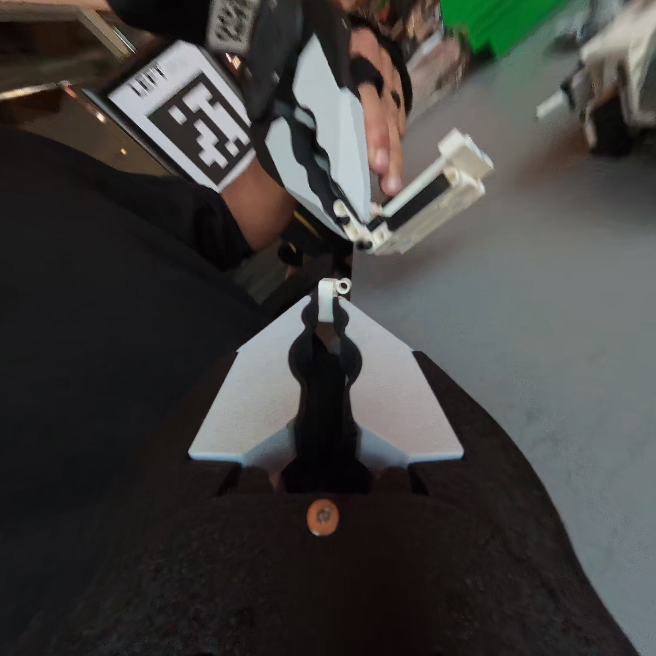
distance camera the spot at column 309, row 373
I need it in m.
Answer: Around 0.30 m.
distance camera the spot at column 46, row 69
I need it in m.
Answer: Around 2.47 m.
distance camera the spot at column 219, row 11
I need it in m.
Answer: Around 0.16 m.
distance camera the spot at column 617, row 114
I need it in m.
Answer: Around 0.14 m.
distance camera the spot at column 614, row 167
I need it in m.
Answer: Around 0.16 m.
